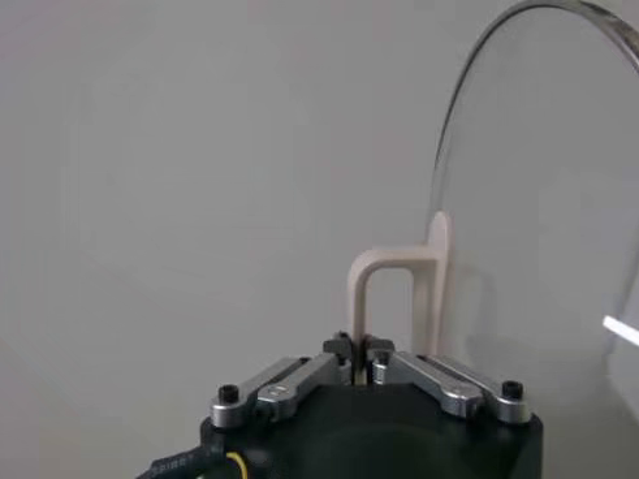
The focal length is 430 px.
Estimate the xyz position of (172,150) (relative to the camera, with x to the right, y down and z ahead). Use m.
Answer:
(-0.182, -0.110, 0.536)

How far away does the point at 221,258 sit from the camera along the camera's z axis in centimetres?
57.7

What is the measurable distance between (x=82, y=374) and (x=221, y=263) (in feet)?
0.989

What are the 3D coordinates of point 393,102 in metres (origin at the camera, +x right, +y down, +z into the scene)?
(0.086, -0.158, 0.491)

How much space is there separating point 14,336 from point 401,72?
26.29 inches

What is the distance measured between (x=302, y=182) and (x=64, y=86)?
1.008ft

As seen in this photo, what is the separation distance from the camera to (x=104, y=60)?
0.506 meters

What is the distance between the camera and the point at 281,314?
0.593 m

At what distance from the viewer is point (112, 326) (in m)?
0.629

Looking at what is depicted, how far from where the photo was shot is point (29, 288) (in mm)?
624

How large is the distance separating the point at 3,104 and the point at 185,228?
26.4cm

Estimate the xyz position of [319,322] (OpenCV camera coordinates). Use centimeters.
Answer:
(0.0, 11.4, 59.0)

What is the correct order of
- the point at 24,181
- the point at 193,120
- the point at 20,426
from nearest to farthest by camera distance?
the point at 193,120 < the point at 24,181 < the point at 20,426

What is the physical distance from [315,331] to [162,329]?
22.4 cm

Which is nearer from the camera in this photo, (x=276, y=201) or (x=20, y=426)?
(x=276, y=201)

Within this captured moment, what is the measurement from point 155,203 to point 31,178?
16.5 cm

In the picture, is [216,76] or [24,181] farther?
[24,181]

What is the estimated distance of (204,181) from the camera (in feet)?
1.793

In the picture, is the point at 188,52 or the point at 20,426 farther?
the point at 20,426

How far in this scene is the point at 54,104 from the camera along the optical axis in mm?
530

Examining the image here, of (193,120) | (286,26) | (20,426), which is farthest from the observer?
(20,426)

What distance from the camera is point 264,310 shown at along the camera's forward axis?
0.594m

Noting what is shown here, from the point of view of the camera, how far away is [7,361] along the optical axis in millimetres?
669
